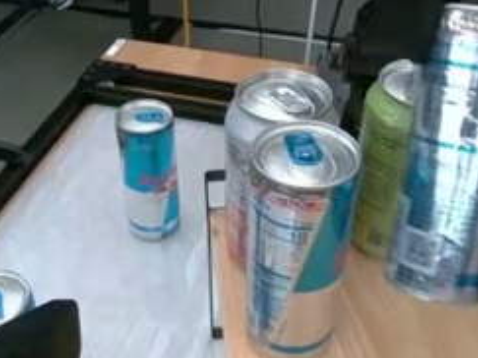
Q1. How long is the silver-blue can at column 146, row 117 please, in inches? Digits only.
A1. 6

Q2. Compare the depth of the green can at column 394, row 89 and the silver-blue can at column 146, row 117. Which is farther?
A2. silver-blue can

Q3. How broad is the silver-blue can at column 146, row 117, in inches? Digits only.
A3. 2

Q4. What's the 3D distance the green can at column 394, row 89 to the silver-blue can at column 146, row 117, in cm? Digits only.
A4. 28

